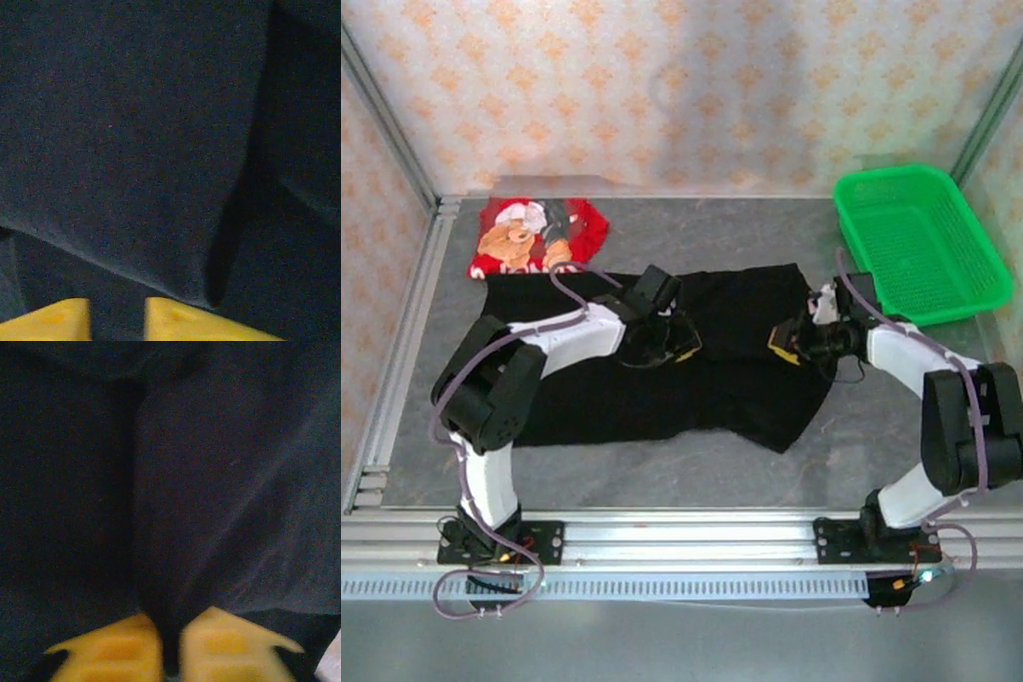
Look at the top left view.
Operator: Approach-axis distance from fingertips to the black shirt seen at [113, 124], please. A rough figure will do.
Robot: 0.08 m.
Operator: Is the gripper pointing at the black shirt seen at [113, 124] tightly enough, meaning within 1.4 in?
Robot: Yes.
